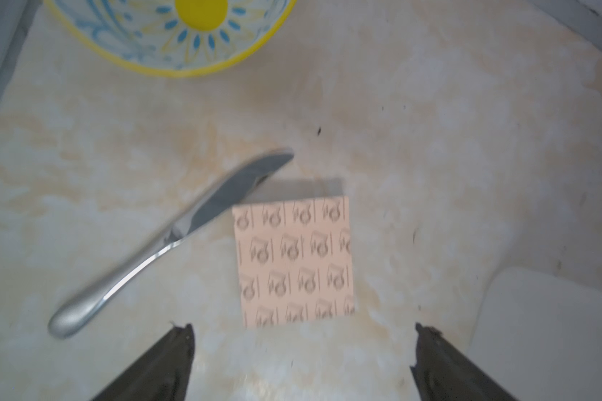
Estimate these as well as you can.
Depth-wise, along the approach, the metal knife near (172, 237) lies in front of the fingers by 7.1 centimetres.
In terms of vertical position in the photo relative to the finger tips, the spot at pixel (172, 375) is further down.
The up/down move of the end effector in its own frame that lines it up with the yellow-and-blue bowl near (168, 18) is 11.2 centimetres up.
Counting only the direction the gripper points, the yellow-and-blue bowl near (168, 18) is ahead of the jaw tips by 11.7 centimetres.
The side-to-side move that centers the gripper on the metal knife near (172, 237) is 8.0 centimetres to the left.
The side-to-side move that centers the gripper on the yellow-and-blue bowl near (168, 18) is 7.6 centimetres to the left.
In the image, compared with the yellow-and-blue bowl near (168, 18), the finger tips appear lower.
